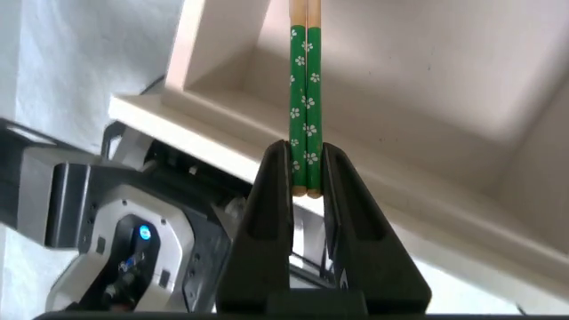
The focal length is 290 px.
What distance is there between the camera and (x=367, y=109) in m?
0.350

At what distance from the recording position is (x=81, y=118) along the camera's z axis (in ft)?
3.146

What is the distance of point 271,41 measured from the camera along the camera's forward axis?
351mm

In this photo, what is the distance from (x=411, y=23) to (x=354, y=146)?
5.74 inches

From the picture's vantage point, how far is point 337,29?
33.6 centimetres

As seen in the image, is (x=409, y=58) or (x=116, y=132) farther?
(x=116, y=132)

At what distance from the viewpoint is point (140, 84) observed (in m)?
0.853

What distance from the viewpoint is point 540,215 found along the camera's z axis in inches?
9.32

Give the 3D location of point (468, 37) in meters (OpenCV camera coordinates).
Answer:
(0.195, -0.128, 0.304)

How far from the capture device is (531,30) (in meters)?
0.288

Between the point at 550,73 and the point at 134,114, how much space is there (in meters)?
0.389

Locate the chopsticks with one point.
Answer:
(302, 107)

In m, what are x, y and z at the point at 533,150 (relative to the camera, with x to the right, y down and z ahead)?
(0.242, -0.008, 0.278)

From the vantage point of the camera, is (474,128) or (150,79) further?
(150,79)

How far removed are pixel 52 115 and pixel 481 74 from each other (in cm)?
120.2

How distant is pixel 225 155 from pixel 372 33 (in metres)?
0.233

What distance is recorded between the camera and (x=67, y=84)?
36.72 inches
